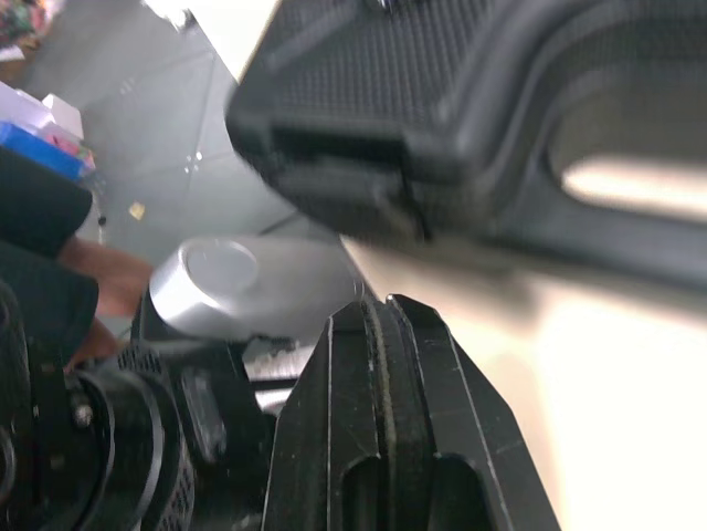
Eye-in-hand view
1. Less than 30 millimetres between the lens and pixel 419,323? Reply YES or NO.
NO
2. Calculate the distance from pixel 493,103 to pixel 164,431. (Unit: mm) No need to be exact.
209 millimetres
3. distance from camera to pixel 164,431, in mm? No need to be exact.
213 millimetres
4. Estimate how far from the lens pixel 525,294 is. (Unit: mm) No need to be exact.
110 millimetres
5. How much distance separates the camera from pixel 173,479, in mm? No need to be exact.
209 millimetres
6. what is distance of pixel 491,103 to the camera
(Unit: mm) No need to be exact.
86 millimetres
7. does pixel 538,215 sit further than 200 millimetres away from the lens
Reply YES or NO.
NO
